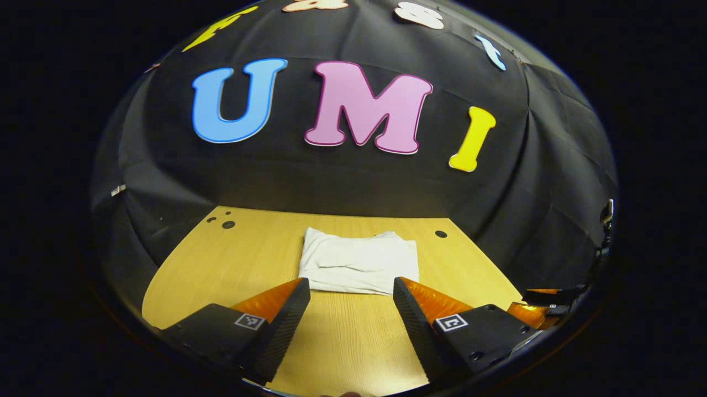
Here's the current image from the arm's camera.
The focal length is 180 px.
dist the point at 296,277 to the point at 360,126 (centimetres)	50
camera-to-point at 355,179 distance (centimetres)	59
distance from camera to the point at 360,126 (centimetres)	46
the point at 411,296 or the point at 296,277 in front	point at 411,296
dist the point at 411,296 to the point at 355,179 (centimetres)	50
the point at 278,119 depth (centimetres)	41
